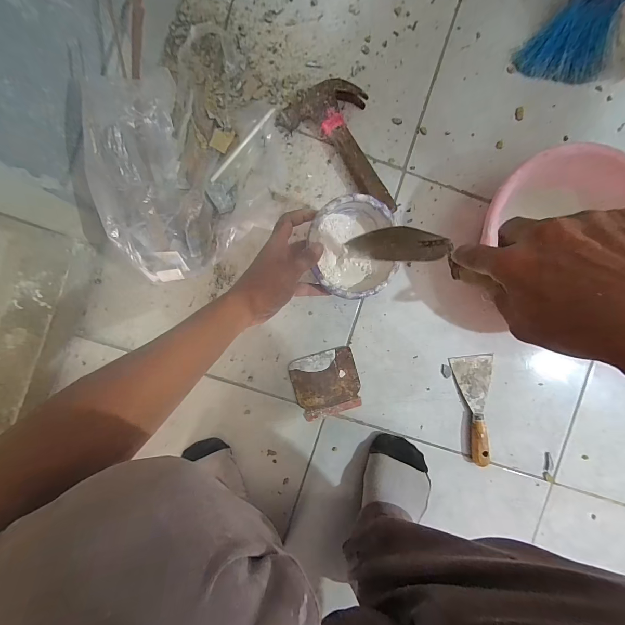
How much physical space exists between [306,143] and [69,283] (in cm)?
40.0

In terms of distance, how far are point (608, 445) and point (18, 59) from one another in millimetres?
920

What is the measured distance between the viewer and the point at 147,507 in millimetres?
129

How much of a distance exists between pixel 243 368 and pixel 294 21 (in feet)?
1.759

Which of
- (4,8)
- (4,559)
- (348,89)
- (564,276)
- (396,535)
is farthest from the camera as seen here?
(348,89)

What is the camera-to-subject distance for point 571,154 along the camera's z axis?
422mm

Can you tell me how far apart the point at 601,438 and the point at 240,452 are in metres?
0.603

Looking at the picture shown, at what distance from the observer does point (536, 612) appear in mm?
189

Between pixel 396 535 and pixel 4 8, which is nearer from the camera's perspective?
pixel 4 8

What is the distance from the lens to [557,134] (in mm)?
514

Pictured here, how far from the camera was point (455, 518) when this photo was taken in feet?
1.610

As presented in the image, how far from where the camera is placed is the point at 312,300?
483 millimetres

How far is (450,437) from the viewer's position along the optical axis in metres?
0.509

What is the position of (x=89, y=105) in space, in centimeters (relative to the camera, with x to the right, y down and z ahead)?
(-23.8, -22.0, 32.7)

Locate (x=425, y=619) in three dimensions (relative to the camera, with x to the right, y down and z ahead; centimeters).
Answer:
(9.7, 26.5, 26.2)

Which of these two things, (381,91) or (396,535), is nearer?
(396,535)

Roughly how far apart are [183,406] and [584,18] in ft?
2.762

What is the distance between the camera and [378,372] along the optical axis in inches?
19.51

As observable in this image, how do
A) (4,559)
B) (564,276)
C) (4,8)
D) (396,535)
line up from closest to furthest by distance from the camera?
(4,559)
(564,276)
(4,8)
(396,535)

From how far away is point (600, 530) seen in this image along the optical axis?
53.8 cm

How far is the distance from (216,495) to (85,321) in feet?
1.387

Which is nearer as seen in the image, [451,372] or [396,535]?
[396,535]

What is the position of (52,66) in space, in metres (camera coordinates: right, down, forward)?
(-0.261, -0.246, 0.307)
